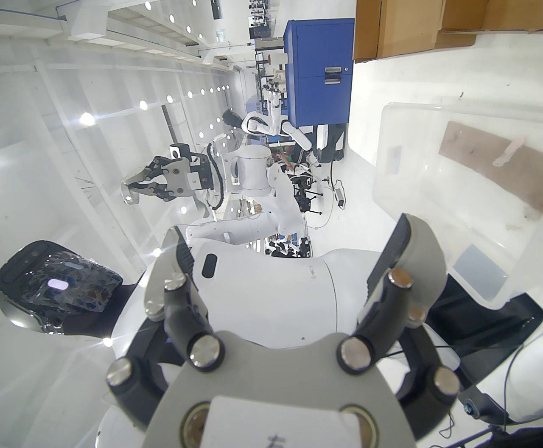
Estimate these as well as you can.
Operator: Is the surface at x=331, y=115 in excess of 2.2 ft from the lens? (Y/N)
Robot: Y
Operator: In this image, is the surface at x=147, y=21 over 8 ft away from the camera? (Y/N)
Robot: Y
Operator: Judging from the image, how far is the surface at x=310, y=119 from the surface at x=147, y=21?
Robot: 18.9 ft
Operator: Depth comparison between the surface at x=155, y=231 and the surface at x=488, y=214: which is farther?
Robot: The surface at x=155, y=231
